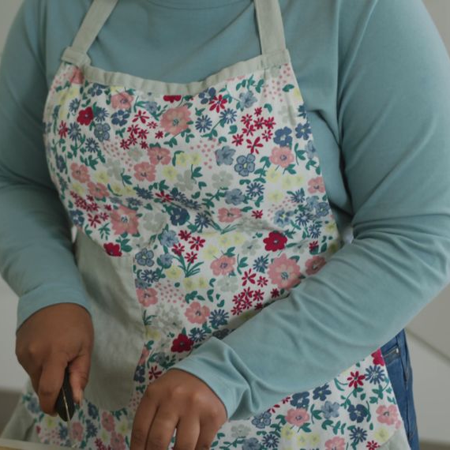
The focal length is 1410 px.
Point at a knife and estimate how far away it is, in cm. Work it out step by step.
Position in the image: (65, 399)
Opposite edges: (65, 420), (66, 367)
Apparent size = √((66 − 65)² + (420 − 367)²) = 53 px
Physical size ≈ 7.0 cm
Distance from the camera = focal length × physical size ÷ apparent size = 1410 × 7.0 ÷ 53 = 186.2 cm
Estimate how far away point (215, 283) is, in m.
1.899
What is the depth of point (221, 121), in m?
1.825
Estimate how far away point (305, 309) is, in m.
1.772
